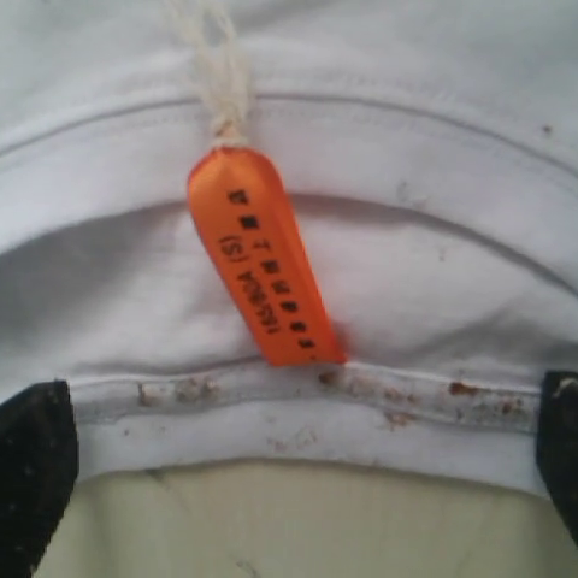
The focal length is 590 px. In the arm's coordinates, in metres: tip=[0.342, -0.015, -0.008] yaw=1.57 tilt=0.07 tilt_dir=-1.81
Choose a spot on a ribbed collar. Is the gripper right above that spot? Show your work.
Ribbed collar: at (314, 422)
Going straight down, the gripper lands at: (310, 397)
Error right in the picture ≈ 0.001 m
Error up in the picture ≈ -0.007 m
Picture right, in the arm's axes = (cos(yaw), sin(yaw)) = (cos(1.57), sin(1.57)) = (0.001, 1.000)
Picture up, in the arm's axes = (-sin(yaw), cos(yaw)) = (-1.000, 0.001)
Move = error right × picture right + error up × picture up = 0.001 × (0.001, 1.000) + (-0.007) × (-1.000, 0.001) = (0.007, 0.001) m
Goal = tip + move = (0.342, -0.015) + (0.007, 0.001) = (0.349, -0.014) m
Length of the move = √(0.007² + 0.001²) = 0.007 m
Lined up (within 0.02 m)? 0.007 < 0.02, so yes
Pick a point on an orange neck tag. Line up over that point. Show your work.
Orange neck tag: at (264, 258)
Going straight down, the gripper lands at: (310, 397)
Error right in the picture ≈ -0.008 m
Error up in the picture ≈ 0.036 m
Picture right, in the arm's axes = (cos(yaw), sin(yaw)) = (cos(1.57), sin(1.57)) = (0.001, 1.000)
Picture up, in the arm's axes = (-sin(yaw), cos(yaw)) = (-1.000, 0.001)
Move = error right × picture right + error up × picture up = -0.008 × (0.001, 1.000) + 0.036 × (-1.000, 0.001) = (-0.036, -0.008) m
Goal = tip + move = (0.342, -0.015) + (-0.036, -0.008) = (0.306, -0.023) m
Length of the move = √((-0.036)² + (-0.008)²) = 0.037 m
Already lined up (within 0.02 m)? 0.037 ≥ 0.02, so no
